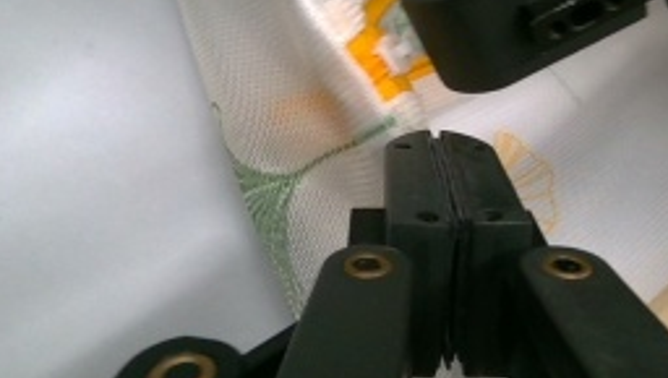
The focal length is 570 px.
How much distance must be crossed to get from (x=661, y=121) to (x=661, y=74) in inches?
0.76

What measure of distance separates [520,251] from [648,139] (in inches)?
4.42

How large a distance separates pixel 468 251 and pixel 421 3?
0.045 metres

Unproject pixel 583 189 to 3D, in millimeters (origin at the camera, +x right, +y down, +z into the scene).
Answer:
(69, 0, 149)

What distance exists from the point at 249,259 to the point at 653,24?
0.158 meters

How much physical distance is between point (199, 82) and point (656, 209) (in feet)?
0.421

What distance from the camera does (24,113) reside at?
129 mm

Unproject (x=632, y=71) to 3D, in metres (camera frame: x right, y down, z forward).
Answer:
(0.097, -0.038, 0.172)

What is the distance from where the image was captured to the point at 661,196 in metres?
0.154

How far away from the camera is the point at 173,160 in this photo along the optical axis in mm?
131

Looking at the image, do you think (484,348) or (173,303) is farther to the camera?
(173,303)

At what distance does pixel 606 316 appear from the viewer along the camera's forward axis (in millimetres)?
61

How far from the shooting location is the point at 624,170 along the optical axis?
0.155 metres

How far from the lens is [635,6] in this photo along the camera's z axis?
89mm

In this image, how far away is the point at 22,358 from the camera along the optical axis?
110 millimetres

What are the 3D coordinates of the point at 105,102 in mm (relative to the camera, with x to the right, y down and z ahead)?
(-51, -19, 133)

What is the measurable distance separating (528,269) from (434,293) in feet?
0.051

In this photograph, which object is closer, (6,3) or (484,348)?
(484,348)

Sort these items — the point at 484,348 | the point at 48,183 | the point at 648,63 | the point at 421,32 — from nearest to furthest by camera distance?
the point at 484,348 < the point at 421,32 < the point at 48,183 < the point at 648,63

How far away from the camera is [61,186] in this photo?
0.124m

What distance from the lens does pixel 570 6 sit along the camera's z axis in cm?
8.9

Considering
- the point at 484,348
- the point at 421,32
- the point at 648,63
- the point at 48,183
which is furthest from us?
the point at 648,63

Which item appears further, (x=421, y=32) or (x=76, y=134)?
(x=76, y=134)
